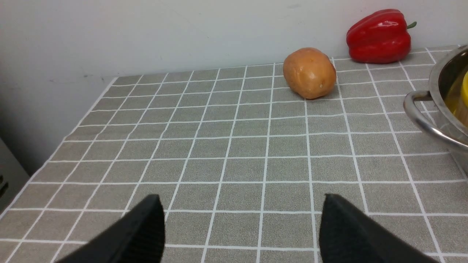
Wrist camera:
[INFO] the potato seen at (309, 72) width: 6.2 centimetres
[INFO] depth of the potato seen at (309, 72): 42.6 centimetres
